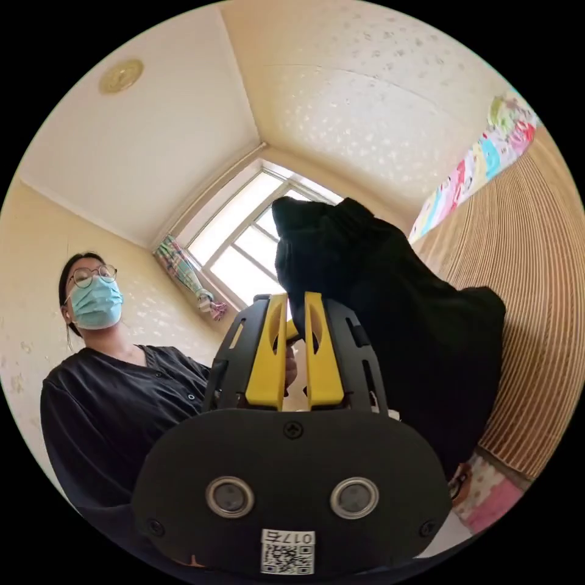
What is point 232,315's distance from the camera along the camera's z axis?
1671mm

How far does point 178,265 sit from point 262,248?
99.1 centimetres

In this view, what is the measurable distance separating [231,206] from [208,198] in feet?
1.098

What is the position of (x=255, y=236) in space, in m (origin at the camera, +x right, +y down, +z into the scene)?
(-0.442, -0.748, 1.922)

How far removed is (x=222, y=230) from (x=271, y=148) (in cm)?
136.1

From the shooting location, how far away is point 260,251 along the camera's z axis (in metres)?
1.892

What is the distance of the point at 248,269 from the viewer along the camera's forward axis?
1.882 m

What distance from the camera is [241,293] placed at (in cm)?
185.0

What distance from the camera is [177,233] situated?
1.810 m

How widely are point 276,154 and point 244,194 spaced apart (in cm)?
70.2

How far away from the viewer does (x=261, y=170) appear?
6.629 feet

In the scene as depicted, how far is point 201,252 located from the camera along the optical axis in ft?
6.603

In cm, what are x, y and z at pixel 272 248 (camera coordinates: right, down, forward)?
(-23.6, -58.5, 188.2)

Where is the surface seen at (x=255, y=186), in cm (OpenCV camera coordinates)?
(-51.9, -155.7, 201.3)

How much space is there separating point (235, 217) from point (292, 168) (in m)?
0.949

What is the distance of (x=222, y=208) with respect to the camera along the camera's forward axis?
79.95 inches

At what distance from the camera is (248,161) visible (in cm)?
181.8

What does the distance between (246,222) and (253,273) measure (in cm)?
68.0
